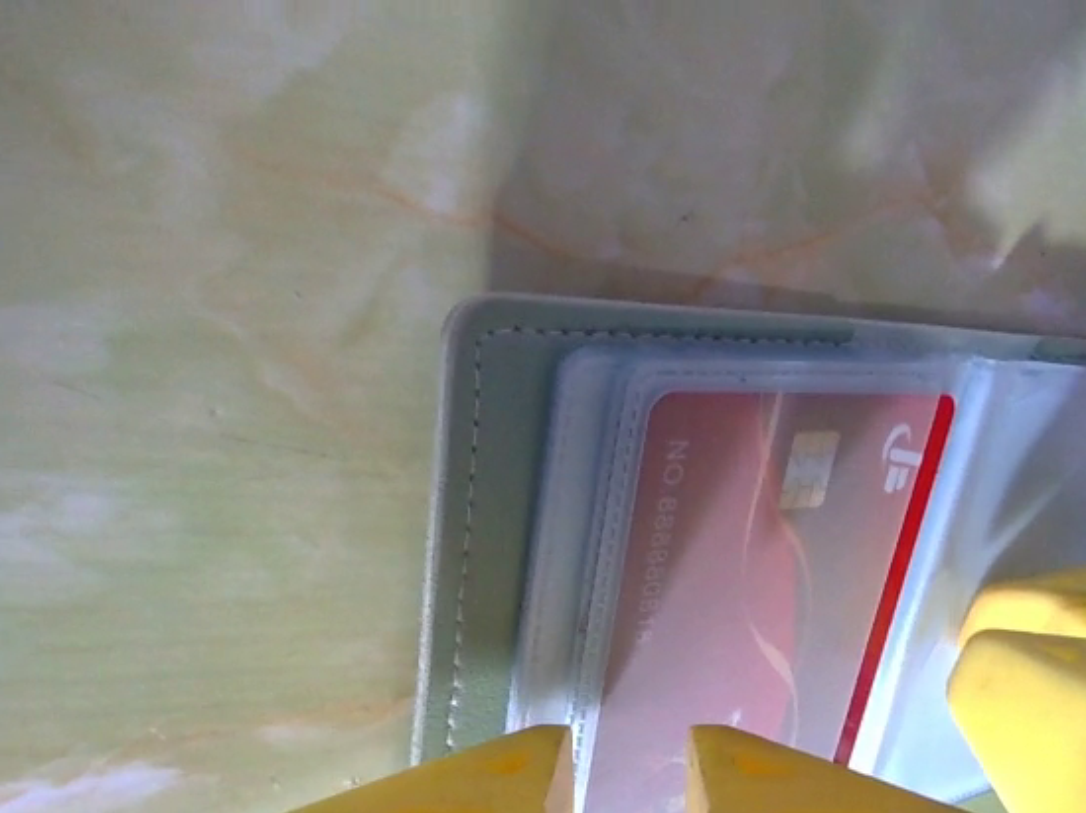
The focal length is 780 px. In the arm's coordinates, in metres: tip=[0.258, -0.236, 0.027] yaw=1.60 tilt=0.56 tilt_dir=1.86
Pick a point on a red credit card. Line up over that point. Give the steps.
Red credit card: pixel (759, 573)
Where the gripper would land: (600, 684)
Gap right in the image: about 0.025 m
Gap up in the image: about 0.010 m
Image right, in the arm's axes = (cos(yaw), sin(yaw)) = (cos(1.60), sin(1.60)) = (-0.029, 1.000)
Image up, in the arm's axes = (-sin(yaw), cos(yaw)) = (-1.000, -0.029)
Move = gap right * image right + gap up * image up = 0.025 * (-0.029, 1.000) + 0.010 * (-1.000, -0.029) = (-0.011, 0.025) m
Goal = tip + move = (0.258, -0.236) + (-0.011, 0.025) = (0.247, -0.211) m
Length of the move = sqrt((-0.011)^2 + 0.025^2) = 0.027 m
Lined up to begin with (within 0.02 m)? 0.027 >= 0.02, so no
